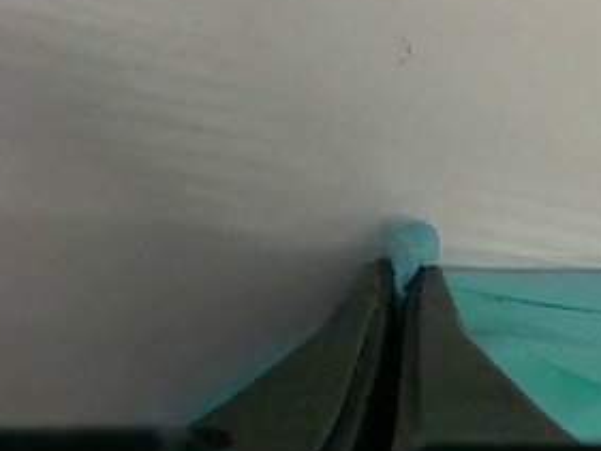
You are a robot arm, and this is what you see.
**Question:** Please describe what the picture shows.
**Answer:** The picture shows a dark two-fingered gripper with a bit of turquoise material at its tips, above a pale surface with turquoise fabric at the lower right.

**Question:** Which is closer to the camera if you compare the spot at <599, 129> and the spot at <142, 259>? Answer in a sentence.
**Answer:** Between the spot at <599, 129> and the spot at <142, 259>, the one more in the foreground is the spot at <142, 259>.

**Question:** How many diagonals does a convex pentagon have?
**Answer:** A convex pentagon has five diagonals.

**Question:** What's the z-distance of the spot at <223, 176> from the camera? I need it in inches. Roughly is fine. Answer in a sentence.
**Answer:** The range from the camera to the spot at <223, 176> is 6 in.

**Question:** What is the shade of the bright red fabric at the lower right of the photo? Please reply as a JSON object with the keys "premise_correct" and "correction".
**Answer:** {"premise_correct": false, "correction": "The fabric at the lower right is turquoise green, not red."}

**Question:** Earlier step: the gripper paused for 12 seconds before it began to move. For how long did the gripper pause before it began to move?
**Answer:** It paused for 12 seconds.

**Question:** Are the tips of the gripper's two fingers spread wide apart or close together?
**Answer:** The tips of the gripper's fingers are close together.

